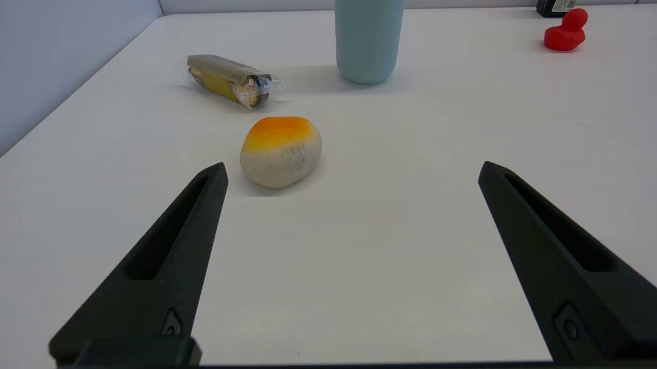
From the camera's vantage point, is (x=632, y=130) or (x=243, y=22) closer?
(x=632, y=130)

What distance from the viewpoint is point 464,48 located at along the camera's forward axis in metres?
0.453

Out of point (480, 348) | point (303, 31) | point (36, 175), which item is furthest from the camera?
point (303, 31)

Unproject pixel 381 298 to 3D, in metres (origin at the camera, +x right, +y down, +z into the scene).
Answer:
(0.030, 0.065, 0.188)

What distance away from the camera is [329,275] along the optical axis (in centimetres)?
20.0

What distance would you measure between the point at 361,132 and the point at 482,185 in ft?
0.654

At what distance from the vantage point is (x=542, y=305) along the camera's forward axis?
8.4cm

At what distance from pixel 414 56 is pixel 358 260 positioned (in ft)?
1.079

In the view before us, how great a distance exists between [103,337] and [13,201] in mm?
284

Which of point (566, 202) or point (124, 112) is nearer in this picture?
point (566, 202)

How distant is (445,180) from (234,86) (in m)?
0.220

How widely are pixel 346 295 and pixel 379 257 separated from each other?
0.109 feet

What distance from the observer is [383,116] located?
1.086 ft

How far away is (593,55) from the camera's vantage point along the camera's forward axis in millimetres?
421

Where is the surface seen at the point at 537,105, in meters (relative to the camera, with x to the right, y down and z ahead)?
(0.213, -0.080, 0.336)

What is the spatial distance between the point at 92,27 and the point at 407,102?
415mm

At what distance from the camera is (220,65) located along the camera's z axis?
35.1 cm

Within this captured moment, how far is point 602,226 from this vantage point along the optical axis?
0.721ft

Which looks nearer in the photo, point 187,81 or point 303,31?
point 187,81

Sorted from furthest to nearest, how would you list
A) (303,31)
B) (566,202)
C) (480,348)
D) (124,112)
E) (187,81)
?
(303,31) > (187,81) > (124,112) > (566,202) > (480,348)

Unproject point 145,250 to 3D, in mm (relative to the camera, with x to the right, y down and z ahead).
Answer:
(-44, 16, 80)

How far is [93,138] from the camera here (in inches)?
12.67

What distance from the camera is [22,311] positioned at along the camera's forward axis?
19.1cm
